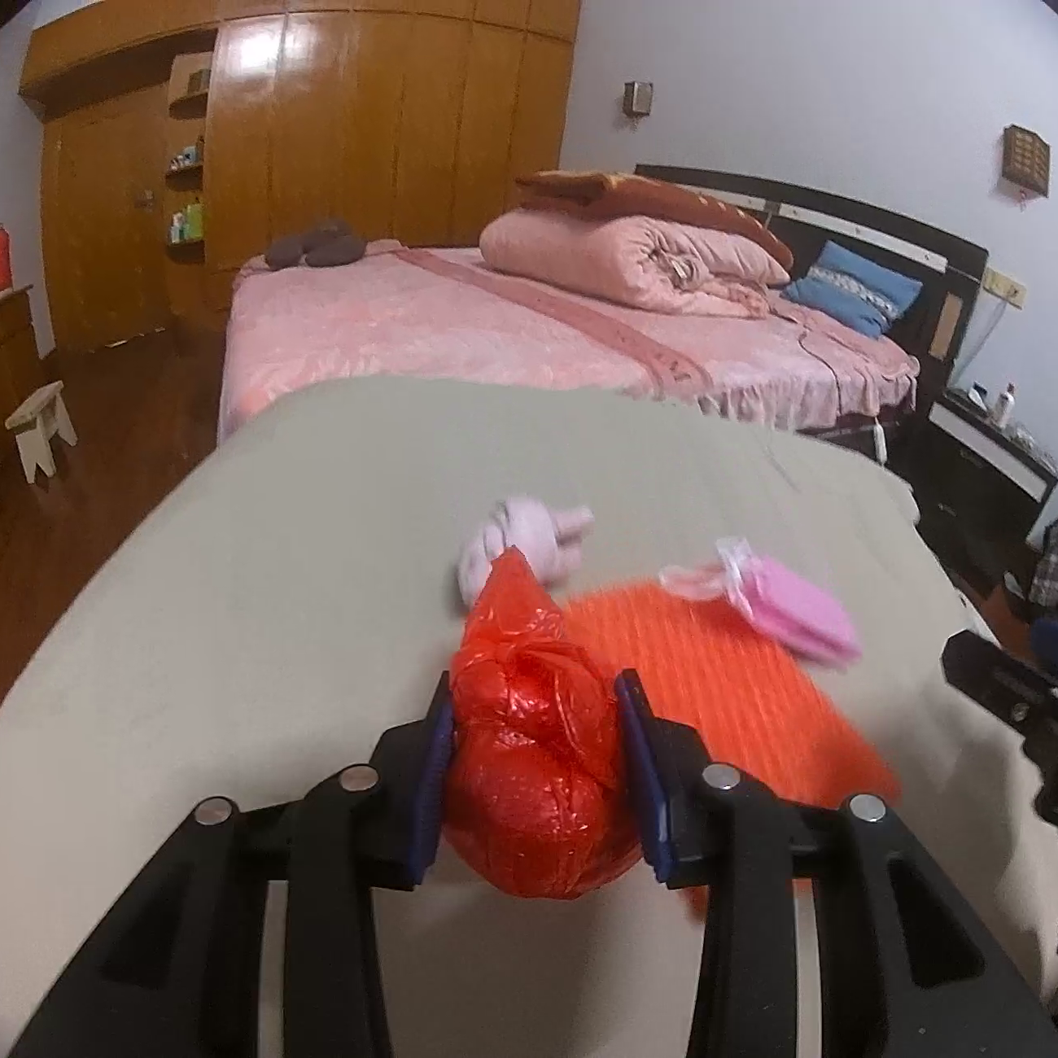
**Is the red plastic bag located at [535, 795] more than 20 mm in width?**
yes

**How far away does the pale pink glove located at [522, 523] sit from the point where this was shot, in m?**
0.204 m

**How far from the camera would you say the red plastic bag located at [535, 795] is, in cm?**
8.8 cm

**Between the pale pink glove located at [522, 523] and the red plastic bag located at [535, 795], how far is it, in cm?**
13.0 cm

